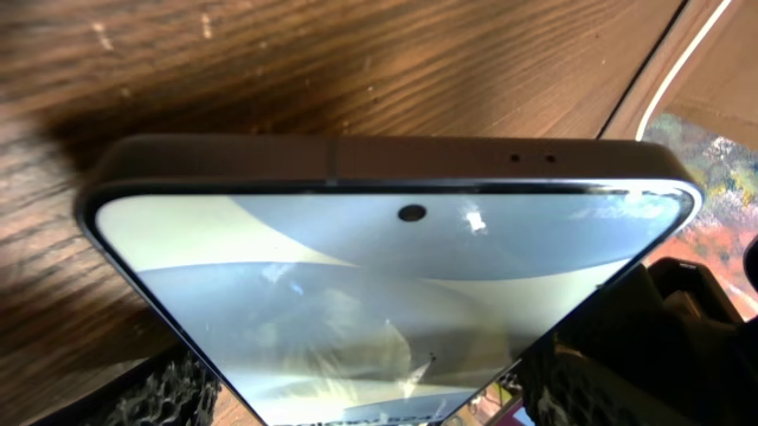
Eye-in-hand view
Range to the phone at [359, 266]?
approx. 2.3 inches
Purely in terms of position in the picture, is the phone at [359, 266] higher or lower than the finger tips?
higher
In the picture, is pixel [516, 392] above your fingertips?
no
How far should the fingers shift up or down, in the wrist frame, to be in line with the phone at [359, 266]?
up: 1.6 inches
